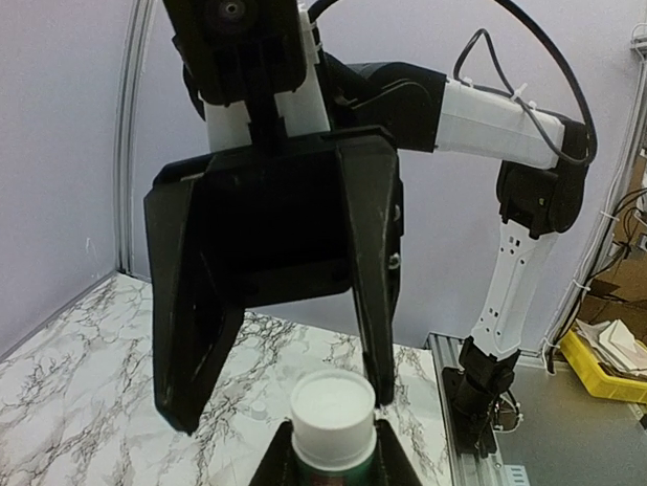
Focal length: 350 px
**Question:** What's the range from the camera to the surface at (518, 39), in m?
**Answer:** The distance between the lens and the surface at (518, 39) is 0.498 meters.

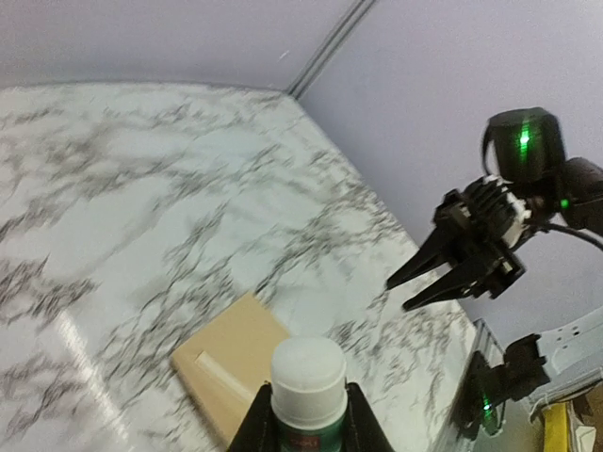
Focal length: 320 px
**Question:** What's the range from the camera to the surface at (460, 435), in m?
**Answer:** The distance between the lens and the surface at (460, 435) is 0.384 meters.

